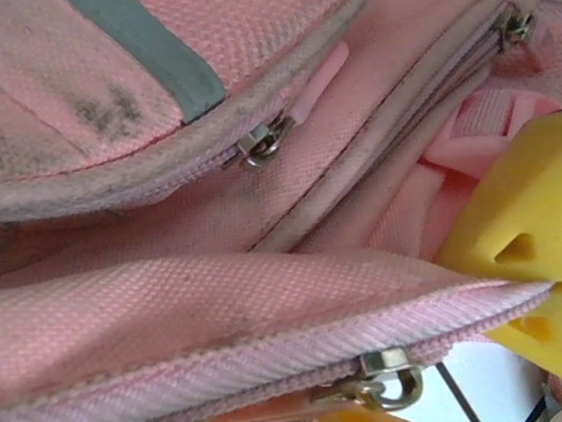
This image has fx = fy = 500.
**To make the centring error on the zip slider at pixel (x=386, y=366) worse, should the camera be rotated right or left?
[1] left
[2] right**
1

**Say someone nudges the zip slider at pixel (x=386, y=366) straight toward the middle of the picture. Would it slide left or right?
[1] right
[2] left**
2

